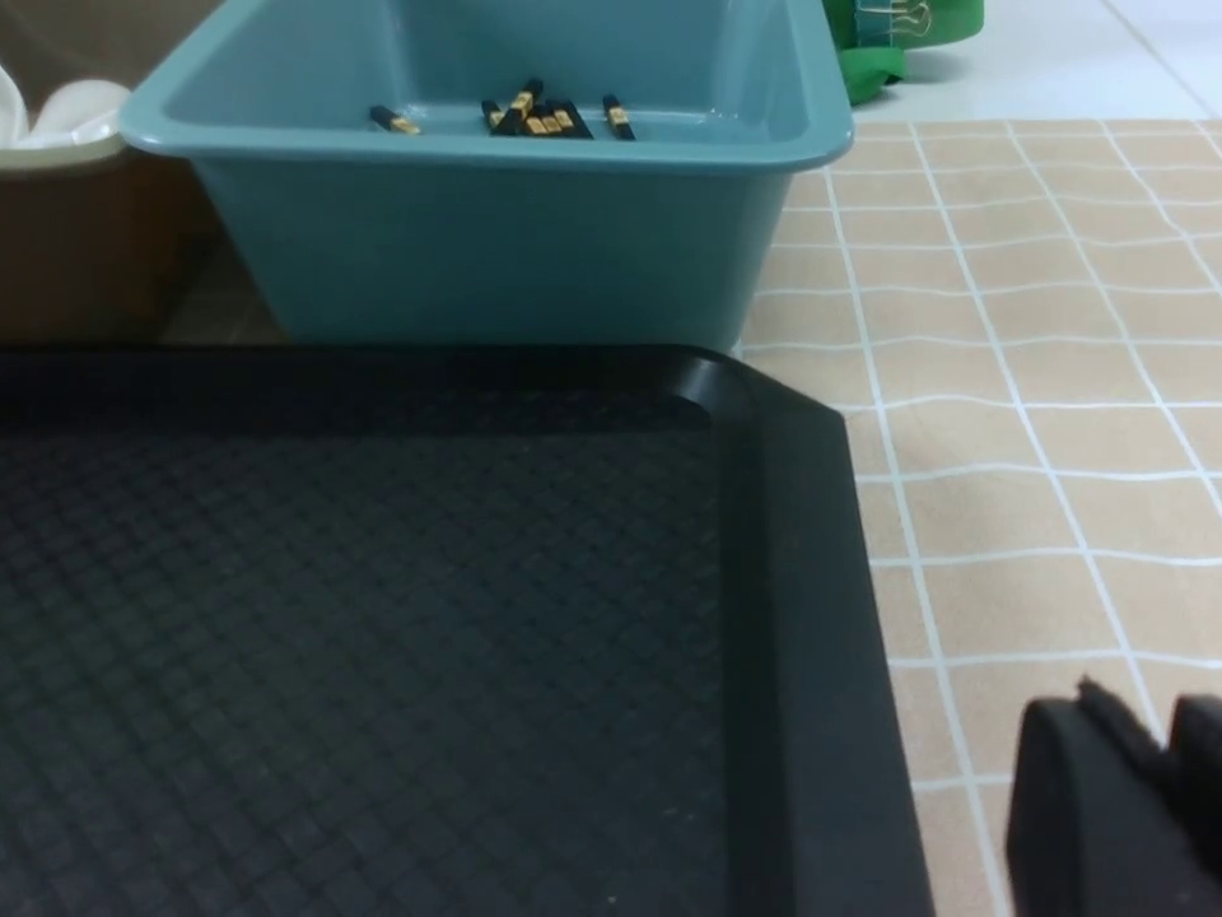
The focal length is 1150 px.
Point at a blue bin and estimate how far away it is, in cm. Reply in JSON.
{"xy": [444, 237], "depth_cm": 37.1}
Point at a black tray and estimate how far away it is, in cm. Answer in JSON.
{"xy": [371, 632], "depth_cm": 30.9}
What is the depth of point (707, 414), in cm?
38.2
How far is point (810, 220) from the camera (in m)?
0.505
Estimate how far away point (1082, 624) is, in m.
0.309
